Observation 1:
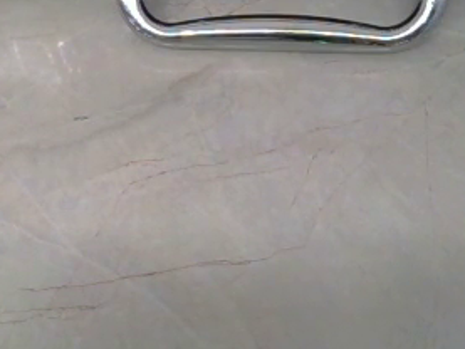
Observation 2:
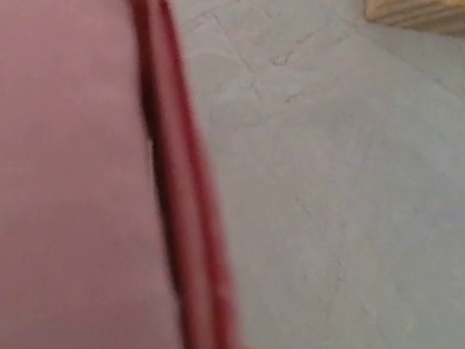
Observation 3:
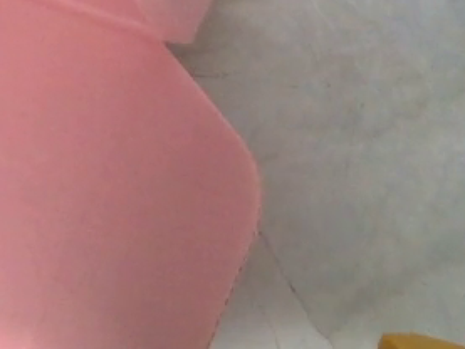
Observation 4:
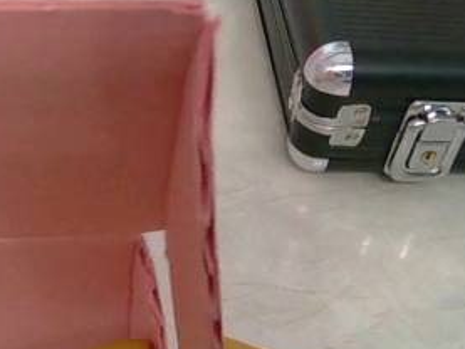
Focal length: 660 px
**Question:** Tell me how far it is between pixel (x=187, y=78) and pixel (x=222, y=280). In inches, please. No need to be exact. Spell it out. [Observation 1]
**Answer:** three inches

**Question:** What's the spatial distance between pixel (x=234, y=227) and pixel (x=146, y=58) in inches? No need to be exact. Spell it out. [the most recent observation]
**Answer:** eight inches

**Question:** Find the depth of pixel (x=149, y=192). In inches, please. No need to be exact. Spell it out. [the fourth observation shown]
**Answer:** three inches

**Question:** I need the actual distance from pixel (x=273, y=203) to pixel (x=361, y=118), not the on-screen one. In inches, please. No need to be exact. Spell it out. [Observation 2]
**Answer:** one inch

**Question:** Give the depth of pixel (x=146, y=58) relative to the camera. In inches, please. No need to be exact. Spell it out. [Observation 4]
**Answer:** three inches

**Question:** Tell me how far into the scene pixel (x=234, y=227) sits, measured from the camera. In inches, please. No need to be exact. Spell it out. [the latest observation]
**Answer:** eleven inches

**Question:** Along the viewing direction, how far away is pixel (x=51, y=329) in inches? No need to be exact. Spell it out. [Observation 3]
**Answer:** six inches

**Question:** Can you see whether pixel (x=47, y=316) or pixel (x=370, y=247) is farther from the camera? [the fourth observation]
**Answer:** pixel (x=370, y=247)

